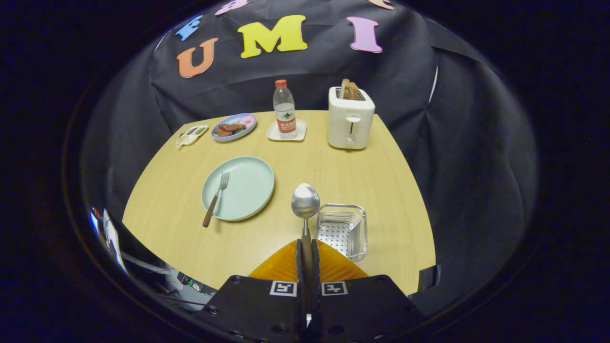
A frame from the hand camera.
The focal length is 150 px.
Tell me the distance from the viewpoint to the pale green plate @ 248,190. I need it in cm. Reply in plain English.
In camera coordinates, the pale green plate @ 248,190 has a depth of 36.0cm.
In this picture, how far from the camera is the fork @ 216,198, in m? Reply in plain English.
In this image, the depth of the fork @ 216,198 is roughly 0.322m.
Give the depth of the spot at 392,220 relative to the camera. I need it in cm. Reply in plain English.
The camera sees the spot at 392,220 at a depth of 29.4cm.
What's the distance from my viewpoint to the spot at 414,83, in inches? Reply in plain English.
From where the picture was taken, the spot at 414,83 is about 19.8in away.
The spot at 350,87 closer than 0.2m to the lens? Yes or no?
No.
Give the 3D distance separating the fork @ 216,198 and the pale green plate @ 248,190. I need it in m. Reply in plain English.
The segment joining the fork @ 216,198 and the pale green plate @ 248,190 has a length of 0.086m.
